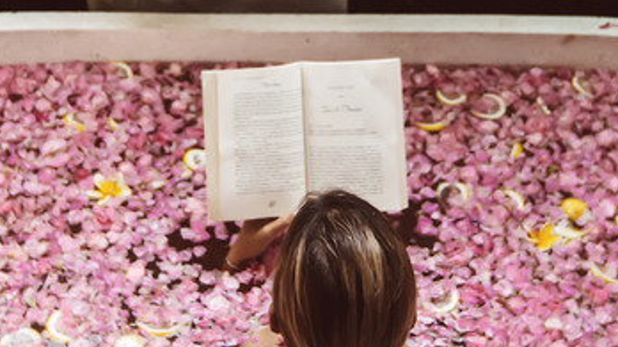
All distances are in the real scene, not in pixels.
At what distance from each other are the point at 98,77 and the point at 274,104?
57 centimetres

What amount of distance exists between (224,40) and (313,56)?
0.66 ft

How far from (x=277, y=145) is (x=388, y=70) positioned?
266 millimetres

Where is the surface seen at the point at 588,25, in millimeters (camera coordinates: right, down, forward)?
(624, -329, 2302)

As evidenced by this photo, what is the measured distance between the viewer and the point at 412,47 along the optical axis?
2.32 meters

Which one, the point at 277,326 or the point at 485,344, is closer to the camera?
the point at 277,326

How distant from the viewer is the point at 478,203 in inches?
88.3

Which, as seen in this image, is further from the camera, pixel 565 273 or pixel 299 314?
pixel 565 273

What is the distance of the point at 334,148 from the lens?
1967 mm

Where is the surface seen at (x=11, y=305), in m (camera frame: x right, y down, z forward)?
(-0.59, 0.26, 2.05)

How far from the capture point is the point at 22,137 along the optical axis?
7.52 feet

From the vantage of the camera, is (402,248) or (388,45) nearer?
(402,248)

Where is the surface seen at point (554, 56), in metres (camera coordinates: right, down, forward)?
(0.56, -0.27, 2.35)

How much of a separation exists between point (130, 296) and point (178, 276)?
0.34ft

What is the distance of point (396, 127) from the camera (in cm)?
199

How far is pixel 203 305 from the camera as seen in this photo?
2.07 metres

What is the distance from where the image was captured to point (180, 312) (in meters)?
2.06

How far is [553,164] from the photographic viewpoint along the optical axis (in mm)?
2310

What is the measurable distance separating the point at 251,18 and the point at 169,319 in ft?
2.25

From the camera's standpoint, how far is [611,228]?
221 centimetres

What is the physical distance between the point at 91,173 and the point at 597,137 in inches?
44.5
